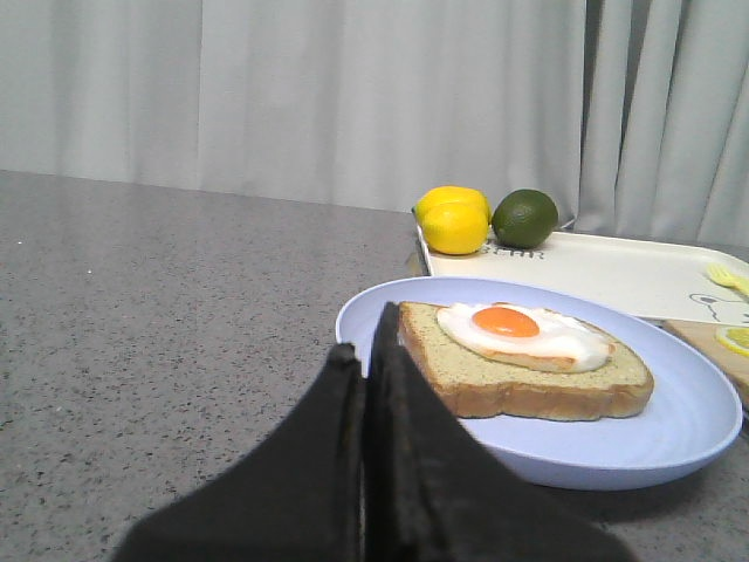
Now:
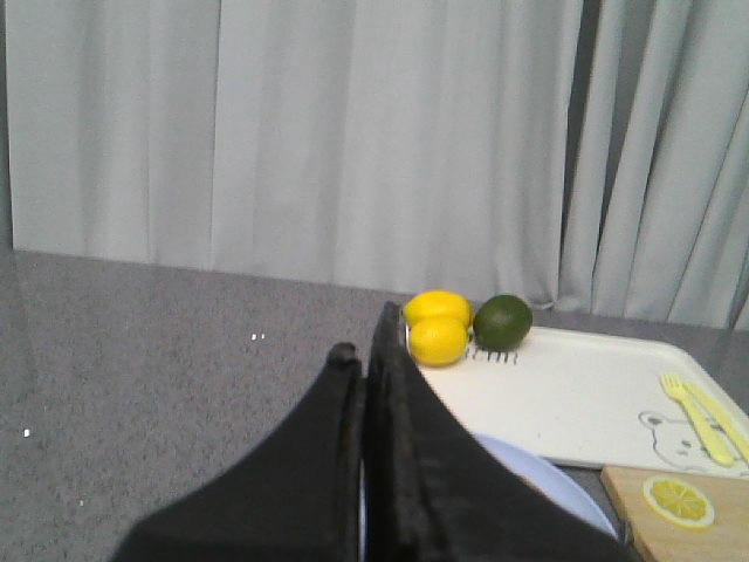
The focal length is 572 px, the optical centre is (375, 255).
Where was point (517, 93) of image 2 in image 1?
out of view
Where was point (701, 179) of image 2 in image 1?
[727, 74]
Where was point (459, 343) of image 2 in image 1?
[479, 231]
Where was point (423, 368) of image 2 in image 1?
[439, 257]
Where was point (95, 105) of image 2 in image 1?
[70, 1]
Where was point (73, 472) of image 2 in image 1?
[27, 316]
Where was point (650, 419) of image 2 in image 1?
[702, 299]
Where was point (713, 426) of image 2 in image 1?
out of view
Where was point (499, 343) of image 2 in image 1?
[522, 240]
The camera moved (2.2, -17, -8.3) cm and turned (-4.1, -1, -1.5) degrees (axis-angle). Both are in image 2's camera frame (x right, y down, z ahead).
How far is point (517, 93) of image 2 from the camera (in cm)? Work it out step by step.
Match in image 1: out of view, so can't triangulate
Estimated depth ≈ 76.6 cm
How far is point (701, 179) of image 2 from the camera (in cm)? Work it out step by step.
Match in image 1: (727, 74)
Lens distortion: small
With the camera's turn undone = (727, 74) rotated by (4.1, 1, 1.5) degrees = (755, 35)
Parallax in y = 35 − 179 = -144 px
Pixels from centre = 35 − 255 = -220 px
Depth = (focal length × move down − pixels from centre × move ahead) / parallax = (572 × (-17) − (-220) × (-8.3)) / (-144) = (-9724 − 1826) / (-144) = -11550 / (-144) = 80.2 cm
